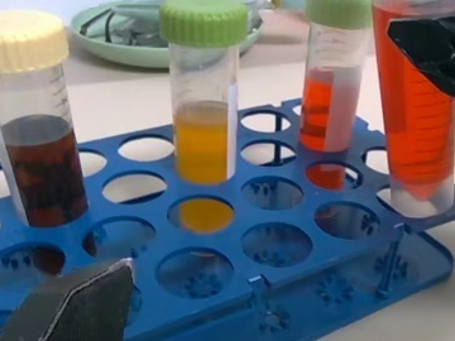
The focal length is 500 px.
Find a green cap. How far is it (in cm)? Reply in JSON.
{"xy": [194, 20], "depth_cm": 18.5}
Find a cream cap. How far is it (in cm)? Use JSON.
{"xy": [0, 41], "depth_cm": 15.7}
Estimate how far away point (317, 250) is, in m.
0.196
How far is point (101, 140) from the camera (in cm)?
25.7
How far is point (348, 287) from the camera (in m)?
0.235
